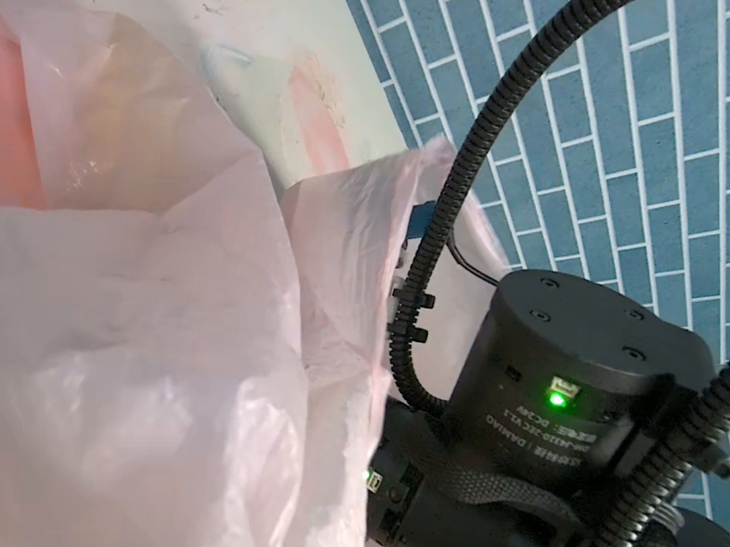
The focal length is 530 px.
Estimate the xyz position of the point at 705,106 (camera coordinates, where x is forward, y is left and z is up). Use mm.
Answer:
(705, -374, 169)

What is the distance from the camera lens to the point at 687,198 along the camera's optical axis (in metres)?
0.79

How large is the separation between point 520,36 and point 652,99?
16.9 centimetres

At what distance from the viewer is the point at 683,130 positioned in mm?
728

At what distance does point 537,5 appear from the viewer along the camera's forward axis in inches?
26.02

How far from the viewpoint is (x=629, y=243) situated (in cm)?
85.8

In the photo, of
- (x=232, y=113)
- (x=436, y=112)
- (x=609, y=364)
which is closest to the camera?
(x=609, y=364)

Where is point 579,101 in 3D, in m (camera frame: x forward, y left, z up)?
(0.725, -0.248, 0.187)

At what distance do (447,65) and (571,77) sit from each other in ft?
0.47

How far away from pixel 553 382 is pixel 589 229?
2.450 feet

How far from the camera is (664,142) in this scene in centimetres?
74.2

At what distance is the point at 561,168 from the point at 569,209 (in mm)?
69

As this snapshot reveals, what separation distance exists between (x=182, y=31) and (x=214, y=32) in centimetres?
3.8

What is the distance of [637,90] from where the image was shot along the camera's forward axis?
70.4 centimetres

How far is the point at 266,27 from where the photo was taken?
1.624 ft

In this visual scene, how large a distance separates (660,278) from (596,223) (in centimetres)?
14.3

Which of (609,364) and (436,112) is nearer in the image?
(609,364)

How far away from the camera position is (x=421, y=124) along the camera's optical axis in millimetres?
786

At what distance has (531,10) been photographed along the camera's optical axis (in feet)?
2.18

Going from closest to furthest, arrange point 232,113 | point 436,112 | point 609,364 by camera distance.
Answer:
1. point 609,364
2. point 232,113
3. point 436,112

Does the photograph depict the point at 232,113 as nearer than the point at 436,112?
Yes

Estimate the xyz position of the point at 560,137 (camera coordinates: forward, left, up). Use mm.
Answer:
(762, -241, 155)
